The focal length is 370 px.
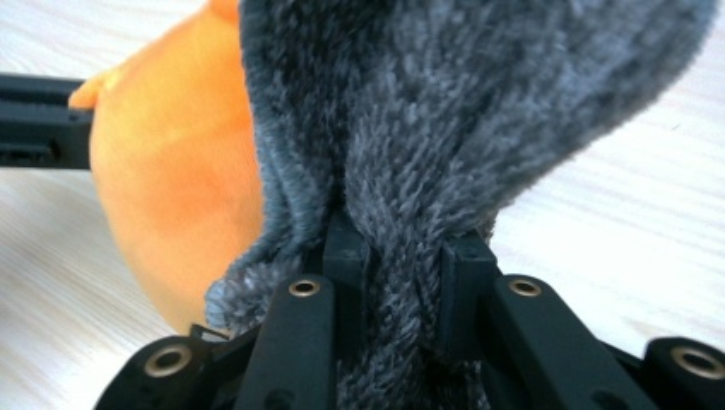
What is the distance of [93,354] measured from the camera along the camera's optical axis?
0.192 meters

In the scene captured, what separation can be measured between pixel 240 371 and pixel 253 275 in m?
0.030

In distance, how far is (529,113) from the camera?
0.067 metres

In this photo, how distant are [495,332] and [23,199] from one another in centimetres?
30.4

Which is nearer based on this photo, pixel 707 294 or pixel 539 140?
pixel 539 140

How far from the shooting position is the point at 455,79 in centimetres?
7.1

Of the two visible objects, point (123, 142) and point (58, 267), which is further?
point (58, 267)

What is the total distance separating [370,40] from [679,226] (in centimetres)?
20.9

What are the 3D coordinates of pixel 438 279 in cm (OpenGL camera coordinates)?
(1.7, -1.6, -8.2)

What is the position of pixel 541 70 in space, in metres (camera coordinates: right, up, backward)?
(0.031, 0.023, -0.065)

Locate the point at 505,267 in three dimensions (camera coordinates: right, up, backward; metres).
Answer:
(0.075, -0.033, -0.193)

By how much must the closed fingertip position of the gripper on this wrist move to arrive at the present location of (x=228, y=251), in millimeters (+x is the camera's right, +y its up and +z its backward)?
(-55, -10, -16)

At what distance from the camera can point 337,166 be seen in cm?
8.8

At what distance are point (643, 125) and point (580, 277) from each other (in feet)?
0.369

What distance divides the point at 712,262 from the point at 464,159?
0.194 m

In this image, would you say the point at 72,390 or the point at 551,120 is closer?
the point at 551,120

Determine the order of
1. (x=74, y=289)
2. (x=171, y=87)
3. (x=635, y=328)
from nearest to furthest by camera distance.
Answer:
(x=171, y=87)
(x=635, y=328)
(x=74, y=289)

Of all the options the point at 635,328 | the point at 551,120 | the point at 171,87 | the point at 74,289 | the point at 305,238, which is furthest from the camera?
the point at 74,289

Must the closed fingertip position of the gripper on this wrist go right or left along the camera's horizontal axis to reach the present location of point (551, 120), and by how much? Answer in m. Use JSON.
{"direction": "right", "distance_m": 0.025}

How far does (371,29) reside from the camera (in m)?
0.075

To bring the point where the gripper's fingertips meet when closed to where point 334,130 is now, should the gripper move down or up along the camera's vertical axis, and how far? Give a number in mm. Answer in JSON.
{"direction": "up", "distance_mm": 23}

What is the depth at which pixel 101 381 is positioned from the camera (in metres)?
0.185

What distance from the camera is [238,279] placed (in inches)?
3.67

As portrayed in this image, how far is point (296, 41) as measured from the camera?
2.79 inches

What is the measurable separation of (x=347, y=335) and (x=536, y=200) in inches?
6.69

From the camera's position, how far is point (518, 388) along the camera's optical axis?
0.061 m

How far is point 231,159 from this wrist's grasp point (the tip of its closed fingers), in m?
0.058
